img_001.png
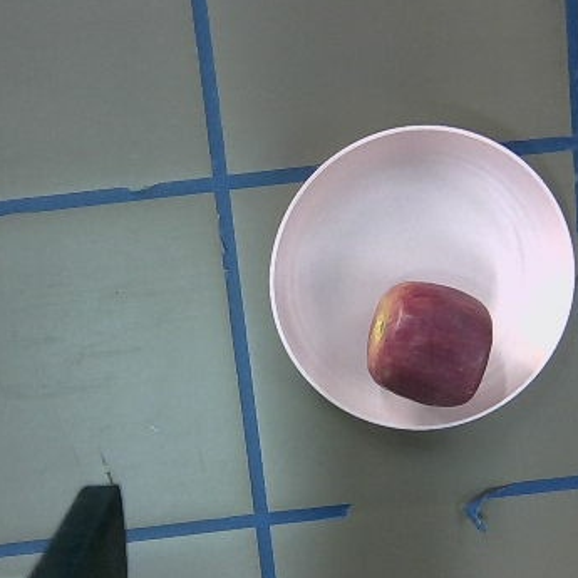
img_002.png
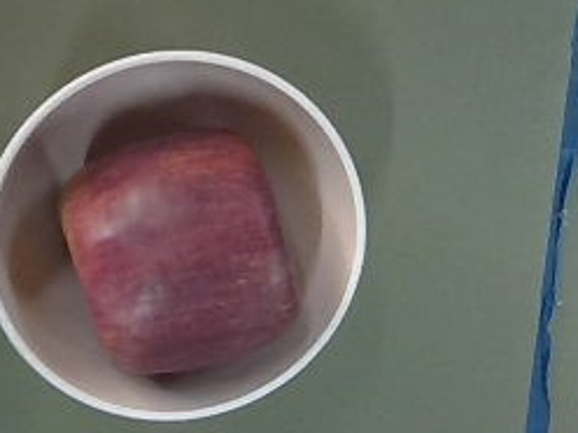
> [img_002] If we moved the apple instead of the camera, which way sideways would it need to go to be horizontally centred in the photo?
right
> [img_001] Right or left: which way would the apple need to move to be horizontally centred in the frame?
left
